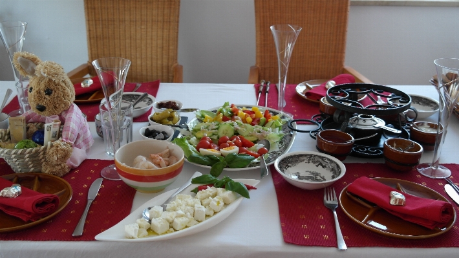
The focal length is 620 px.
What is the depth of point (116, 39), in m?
2.395
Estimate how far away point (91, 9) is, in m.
2.353
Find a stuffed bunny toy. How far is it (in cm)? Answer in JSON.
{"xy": [54, 107], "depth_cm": 141.5}
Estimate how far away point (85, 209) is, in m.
1.249
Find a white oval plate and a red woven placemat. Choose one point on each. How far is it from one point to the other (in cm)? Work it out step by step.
White oval plate: pixel (159, 200), depth: about 126.0 cm
Red woven placemat: pixel (95, 106), depth: about 180.4 cm
Difference in the image plane: about 32.4 cm
Depth difference = 180.4 - 126.0 = 54.4 cm
Total distance = sqrt(difference in the image plane^2 + depth difference^2) = sqrt(32.4^2 + 54.4^2) = 63.3 cm
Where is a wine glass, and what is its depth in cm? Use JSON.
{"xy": [113, 99], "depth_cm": 137.4}
